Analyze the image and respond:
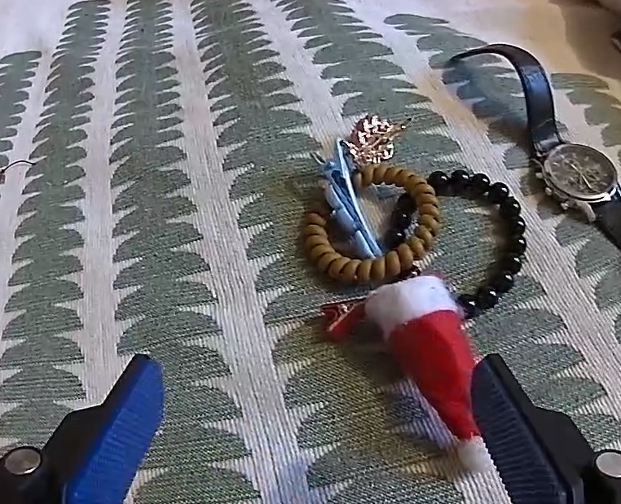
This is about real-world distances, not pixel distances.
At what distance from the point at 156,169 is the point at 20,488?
0.648ft

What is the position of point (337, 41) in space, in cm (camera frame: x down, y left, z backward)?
(-12.4, -1.6, -28.0)

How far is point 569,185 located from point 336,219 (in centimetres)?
10.6

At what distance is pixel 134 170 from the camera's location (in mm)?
248

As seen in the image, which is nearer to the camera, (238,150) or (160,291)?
(160,291)

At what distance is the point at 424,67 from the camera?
0.26 meters

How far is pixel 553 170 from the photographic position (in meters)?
0.21

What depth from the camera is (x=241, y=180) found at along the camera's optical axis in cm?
22.8

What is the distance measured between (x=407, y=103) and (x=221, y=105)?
9.8cm

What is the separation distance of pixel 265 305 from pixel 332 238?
0.04m

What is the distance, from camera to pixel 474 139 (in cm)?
22.8

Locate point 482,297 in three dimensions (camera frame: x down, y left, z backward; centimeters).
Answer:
(1.7, -6.4, -18.2)

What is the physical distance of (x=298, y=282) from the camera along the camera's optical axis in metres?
0.20

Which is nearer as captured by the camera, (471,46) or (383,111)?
(383,111)

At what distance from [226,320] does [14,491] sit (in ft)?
0.43

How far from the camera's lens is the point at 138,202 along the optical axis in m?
0.24

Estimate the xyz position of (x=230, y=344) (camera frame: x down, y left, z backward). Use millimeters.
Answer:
(35, 30, -187)

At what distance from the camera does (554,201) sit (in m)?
0.21

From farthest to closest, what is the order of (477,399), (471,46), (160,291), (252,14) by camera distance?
(252,14), (471,46), (160,291), (477,399)

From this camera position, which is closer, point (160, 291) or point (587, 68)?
point (160, 291)

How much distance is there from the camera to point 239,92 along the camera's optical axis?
0.27 metres

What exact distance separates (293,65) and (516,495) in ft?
0.80

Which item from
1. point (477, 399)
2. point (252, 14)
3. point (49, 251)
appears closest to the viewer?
point (477, 399)
